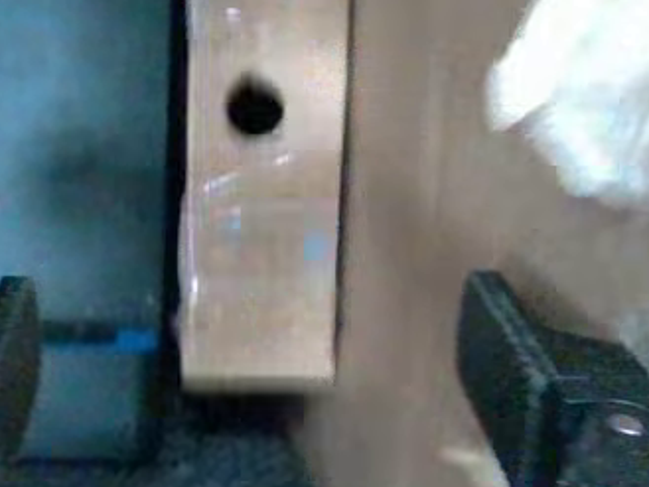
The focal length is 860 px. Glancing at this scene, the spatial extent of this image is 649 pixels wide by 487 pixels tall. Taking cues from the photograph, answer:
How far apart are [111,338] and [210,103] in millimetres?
95

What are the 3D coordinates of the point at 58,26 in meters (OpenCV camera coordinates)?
(-0.088, -0.071, 0.275)

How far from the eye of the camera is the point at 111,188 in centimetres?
28.8

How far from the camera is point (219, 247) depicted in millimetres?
263

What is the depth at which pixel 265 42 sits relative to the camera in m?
0.256

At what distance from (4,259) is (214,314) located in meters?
0.079

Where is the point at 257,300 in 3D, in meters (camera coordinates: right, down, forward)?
(-0.022, 0.018, 0.268)

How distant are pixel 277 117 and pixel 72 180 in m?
0.076

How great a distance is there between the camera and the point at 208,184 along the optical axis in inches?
10.18

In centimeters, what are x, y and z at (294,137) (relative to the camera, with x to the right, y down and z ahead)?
(-1.0, -3.2, 26.2)

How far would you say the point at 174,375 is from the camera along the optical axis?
0.309m

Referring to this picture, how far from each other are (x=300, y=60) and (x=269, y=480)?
0.135 metres

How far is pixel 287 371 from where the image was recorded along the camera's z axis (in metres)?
0.274

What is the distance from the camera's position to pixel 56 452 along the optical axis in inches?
11.32

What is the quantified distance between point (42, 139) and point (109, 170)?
0.025 meters

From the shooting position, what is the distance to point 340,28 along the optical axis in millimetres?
260

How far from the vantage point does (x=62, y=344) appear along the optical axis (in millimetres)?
288
